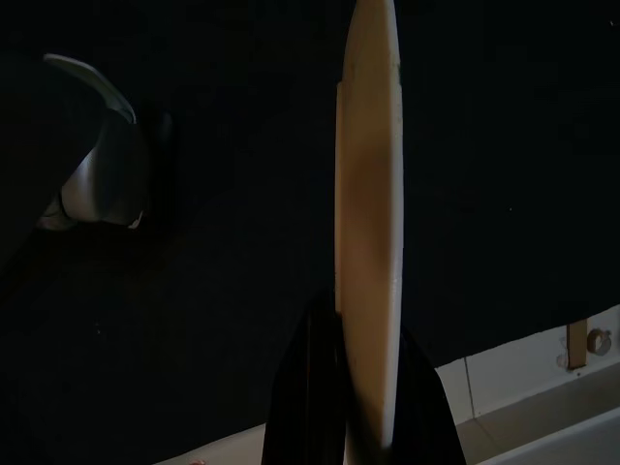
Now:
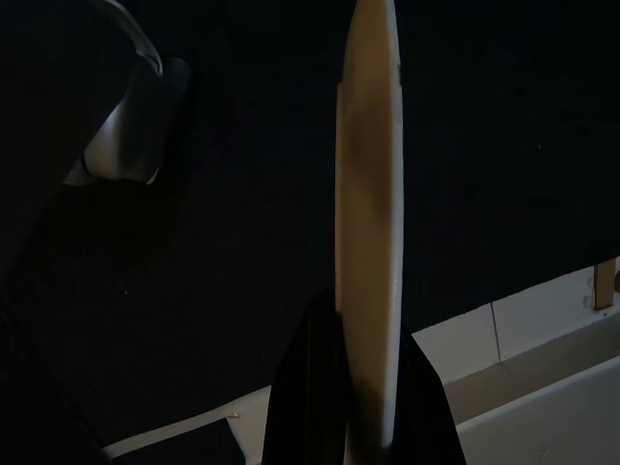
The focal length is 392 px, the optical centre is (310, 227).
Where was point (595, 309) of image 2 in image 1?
[568, 368]
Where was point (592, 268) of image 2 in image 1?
[564, 328]
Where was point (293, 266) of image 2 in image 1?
[268, 313]
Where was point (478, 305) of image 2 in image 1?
[452, 359]
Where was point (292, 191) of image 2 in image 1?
[270, 241]
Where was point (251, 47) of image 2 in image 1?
[237, 108]
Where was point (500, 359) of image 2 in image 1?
[474, 416]
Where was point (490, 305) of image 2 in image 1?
[464, 360]
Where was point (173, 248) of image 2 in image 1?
[152, 290]
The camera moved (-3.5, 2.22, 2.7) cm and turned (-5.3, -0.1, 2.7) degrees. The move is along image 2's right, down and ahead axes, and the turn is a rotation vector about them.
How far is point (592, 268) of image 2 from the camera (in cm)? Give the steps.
In image 1: (564, 328)
Lens distortion: small
Without the rotation = (564, 328) rotated by (5.3, 0.1, -2.7) degrees = (564, 278)
Disparity in x = 564 - 592 = -28 px
Pixels from centre = 564 - 310 = 254 px
Depth = (focal length * move right - pixels from centre * move ahead) / disparity = (392 * (-3.5) - 254 * 2.7) / (-28) = (-1372 - 685.8) / (-28) = -2057.8 / (-28) = 73.5 cm
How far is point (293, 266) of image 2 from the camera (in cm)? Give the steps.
In image 1: (268, 313)
Lens distortion: small
Without the rotation = (268, 313) rotated by (5.3, 0.1, -2.7) degrees = (273, 277)
Disparity in x = 273 - 293 = -20 px
Pixels from centre = 273 - 310 = -37 px
Depth = (focal length * move right - pixels from centre * move ahead) / disparity = (392 * (-3.5) - (-37) * 2.7) / (-20) = (-1372 - (-99.9)) / (-20) = -1272.1 / (-20) = 63.6 cm
